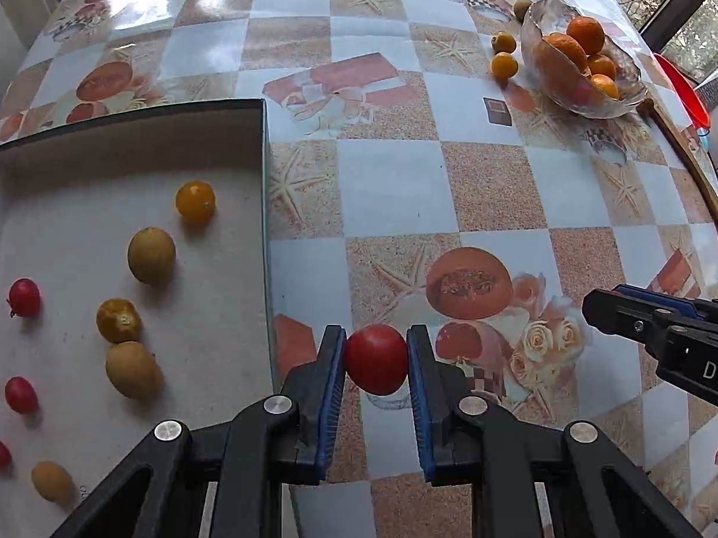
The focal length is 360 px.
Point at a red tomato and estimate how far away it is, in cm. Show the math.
Position in the image: (376, 359)
Edge pixels: (374, 323), (378, 396)
Size in pixels = √((378 − 374)² + (396 − 323)²) = 73 px
Actual size ≈ 2.4 cm
Depth = focal length × actual size ÷ size in pixels = 360 × 2.4 ÷ 73 = 11.8 cm
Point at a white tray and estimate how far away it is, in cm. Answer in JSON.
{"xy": [78, 171], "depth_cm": 17.1}
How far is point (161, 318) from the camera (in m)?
0.156
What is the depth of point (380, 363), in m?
0.108
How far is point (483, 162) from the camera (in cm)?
22.7
